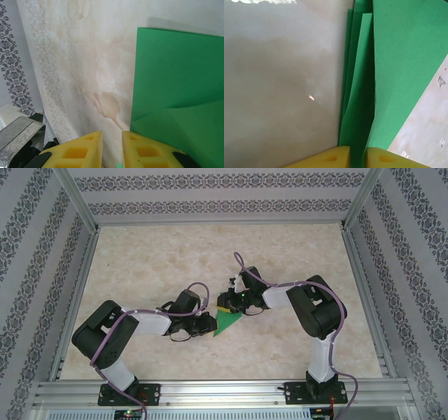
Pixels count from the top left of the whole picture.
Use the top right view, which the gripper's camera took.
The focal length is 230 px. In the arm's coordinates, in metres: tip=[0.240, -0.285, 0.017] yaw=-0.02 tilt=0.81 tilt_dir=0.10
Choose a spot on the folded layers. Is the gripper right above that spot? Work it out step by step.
Folded layers: at (361, 84)
Where the gripper would land: (358, 158)
Error right in the picture: about 0.004 m
Error up in the picture: about 0.031 m
Picture right, in the arm's axes = (cos(yaw), sin(yaw)) = (cos(-0.02), sin(-0.02)) = (1.000, -0.020)
Picture up, in the arm's axes = (-sin(yaw), cos(yaw)) = (0.020, 1.000)
Move = error right * picture right + error up * picture up = 0.004 * (1.000, -0.020) + 0.031 * (0.020, 1.000) = (0.005, 0.031) m
New position = tip + move = (0.240, -0.285) + (0.005, 0.031) = (0.245, -0.254) m
Length of the move = sqrt(0.005^2 + 0.031^2) = 0.031 m
Lined up (within 0.02 m)? 0.031 >= 0.02, so no
